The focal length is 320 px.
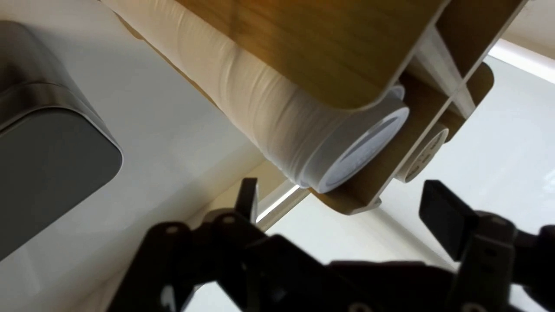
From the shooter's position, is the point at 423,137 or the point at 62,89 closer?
the point at 423,137

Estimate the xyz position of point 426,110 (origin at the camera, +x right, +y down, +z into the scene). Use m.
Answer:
(0.104, -0.033, 0.225)

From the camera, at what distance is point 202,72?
0.233m

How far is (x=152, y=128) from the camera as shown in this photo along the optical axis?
636 millimetres

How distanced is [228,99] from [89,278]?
78.7 cm

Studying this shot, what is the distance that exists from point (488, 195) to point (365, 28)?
0.997 m

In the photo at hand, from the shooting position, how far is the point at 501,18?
0.686ft

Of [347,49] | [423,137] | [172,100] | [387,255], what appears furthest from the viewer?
[387,255]

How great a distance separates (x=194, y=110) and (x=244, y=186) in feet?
1.878

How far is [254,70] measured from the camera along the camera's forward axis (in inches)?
7.69

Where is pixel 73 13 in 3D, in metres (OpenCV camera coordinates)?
(-0.281, -0.196, 0.433)

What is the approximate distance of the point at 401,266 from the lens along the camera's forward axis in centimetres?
9.6

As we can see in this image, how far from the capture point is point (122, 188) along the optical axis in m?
0.676

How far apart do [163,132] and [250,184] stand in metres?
0.559

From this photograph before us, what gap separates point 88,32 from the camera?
1.502 feet

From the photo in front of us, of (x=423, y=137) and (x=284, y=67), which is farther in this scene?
(x=423, y=137)

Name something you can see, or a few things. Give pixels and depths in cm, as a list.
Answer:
- topmost lid (366, 149): 19.9 cm
- stand (312, 47): 16.8 cm

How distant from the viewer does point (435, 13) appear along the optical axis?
13.3 cm
